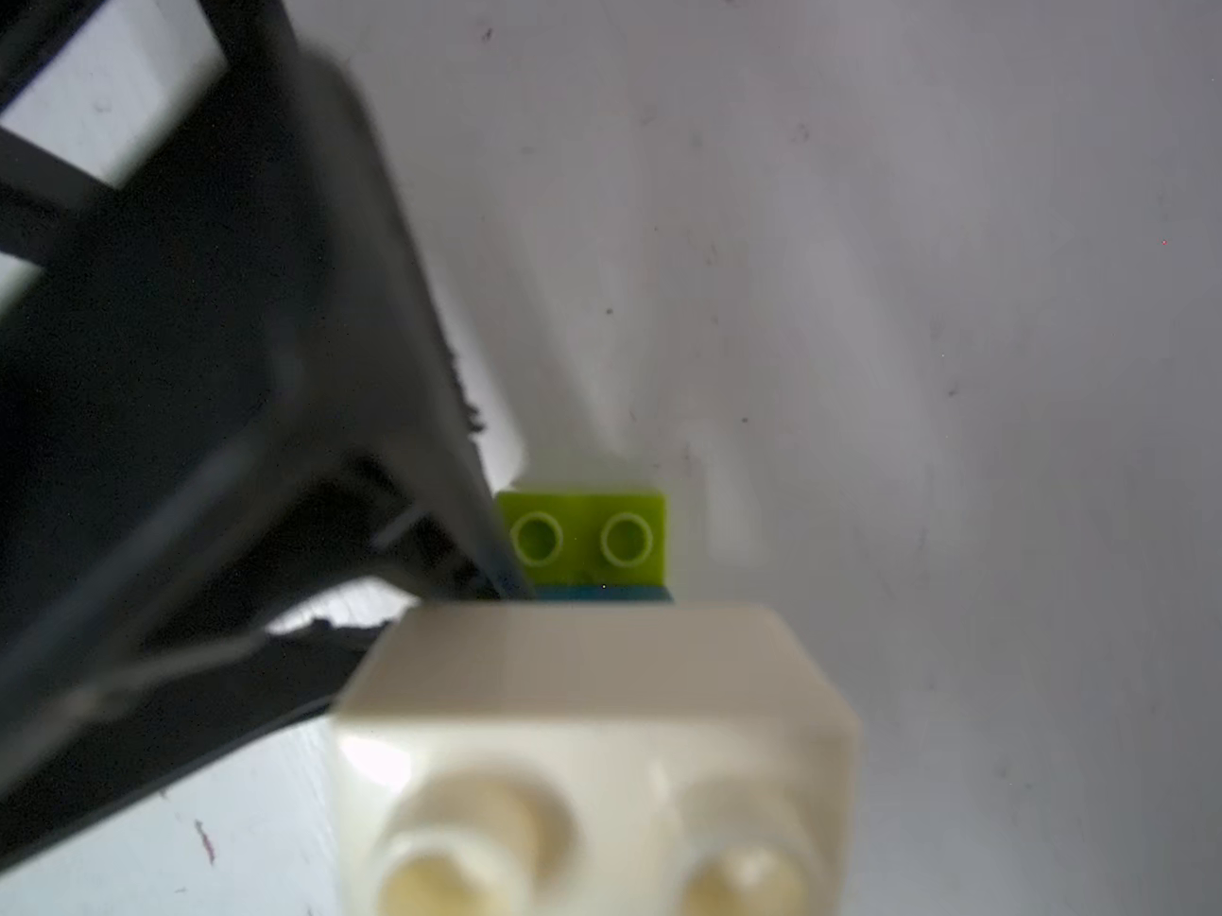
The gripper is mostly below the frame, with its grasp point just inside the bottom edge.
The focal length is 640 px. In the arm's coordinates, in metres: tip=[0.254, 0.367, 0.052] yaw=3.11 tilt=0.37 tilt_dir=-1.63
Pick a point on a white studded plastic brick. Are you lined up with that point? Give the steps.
White studded plastic brick: at (652, 912)
Going straight down, the gripper lands at: (567, 756)
Error right in the image ~ 0.006 m
Error up in the image ~ 0.025 m, ignoring height (the point only appears below the landing spot because of the viewpoint)
Image right, in the arm's axes = (cos(yaw), sin(yaw)) = (cos(3.11), sin(3.11)) = (-1.000, 0.032)
Image up, in the arm's axes = (-sin(yaw), cos(yaw)) = (-0.032, -1.000)
Move = error right * image right + error up * image up = 0.006 * (-1.000, 0.032) + 0.025 * (-0.032, -1.000) = (-0.007, -0.025) m
Goal = tip + move = (0.254, 0.367) + (-0.007, -0.025) = (0.247, 0.342) m
Length of the move = sqrt((-0.007)**2 + (-0.025)**2) = 0.026 m
Lined up (within 0.02 m)? 0.026 >= 0.02, so no
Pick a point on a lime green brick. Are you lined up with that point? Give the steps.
Lime green brick: at (582, 538)
Going straight down, the gripper lands at: (567, 756)
Error right in the image ~ 0.003 m
Error up in the image ~ 0.046 m
Image right, in the arm's axes = (cos(yaw), sin(yaw)) = (cos(3.11), sin(3.11)) = (-1.000, 0.032)
Image up, in the arm's axes = (-sin(yaw), cos(yaw)) = (-0.032, -1.000)
Move = error right * image right + error up * image up = 0.003 * (-1.000, 0.032) + 0.046 * (-0.032, -1.000) = (-0.004, -0.046) m
Goal = tip + move = (0.254, 0.367) + (-0.004, -0.046) = (0.250, 0.321) m
Length of the move = sqrt((-0.004)**2 + (-0.046)**2) = 0.046 m
Lined up (within 0.02 m)? 0.046 >= 0.02, so no
